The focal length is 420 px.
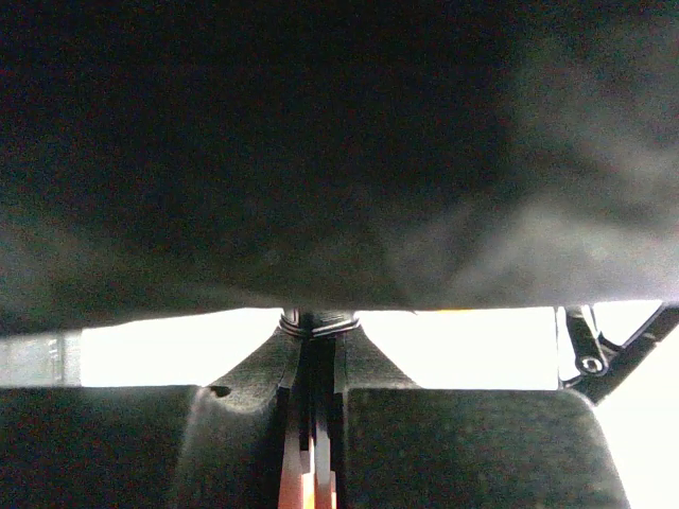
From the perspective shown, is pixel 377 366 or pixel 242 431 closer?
pixel 242 431

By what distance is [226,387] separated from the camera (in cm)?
7.3

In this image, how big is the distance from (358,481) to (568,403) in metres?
0.018

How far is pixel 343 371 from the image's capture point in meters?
0.083

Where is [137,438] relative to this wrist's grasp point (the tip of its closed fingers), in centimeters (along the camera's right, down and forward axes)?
(-0.9, -0.6, -11.8)

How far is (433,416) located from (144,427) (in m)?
0.022

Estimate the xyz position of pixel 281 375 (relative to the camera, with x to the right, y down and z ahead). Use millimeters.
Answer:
(-12, 23, 81)

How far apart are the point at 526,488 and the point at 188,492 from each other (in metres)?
0.026

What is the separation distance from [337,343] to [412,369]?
1.641ft

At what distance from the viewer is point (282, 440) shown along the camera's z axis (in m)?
0.057

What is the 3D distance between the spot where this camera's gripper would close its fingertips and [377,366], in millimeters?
64

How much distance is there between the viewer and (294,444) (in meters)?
0.068

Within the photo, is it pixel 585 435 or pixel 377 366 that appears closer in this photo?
pixel 585 435

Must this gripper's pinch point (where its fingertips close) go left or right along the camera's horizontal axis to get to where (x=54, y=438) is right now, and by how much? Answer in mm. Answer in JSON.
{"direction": "left", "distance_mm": 16}

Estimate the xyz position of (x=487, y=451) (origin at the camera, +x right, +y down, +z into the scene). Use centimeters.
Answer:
(1.1, 1.4, 3.0)

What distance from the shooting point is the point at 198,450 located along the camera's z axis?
35 mm

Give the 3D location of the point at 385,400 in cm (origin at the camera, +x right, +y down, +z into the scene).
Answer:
(0.3, 1.1, 3.3)

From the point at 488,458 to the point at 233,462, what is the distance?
0.092ft

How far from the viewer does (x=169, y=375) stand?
1.594ft

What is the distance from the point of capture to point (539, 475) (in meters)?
0.029

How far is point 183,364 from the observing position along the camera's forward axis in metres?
0.495

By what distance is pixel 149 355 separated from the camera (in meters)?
0.476

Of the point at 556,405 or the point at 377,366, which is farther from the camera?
the point at 377,366
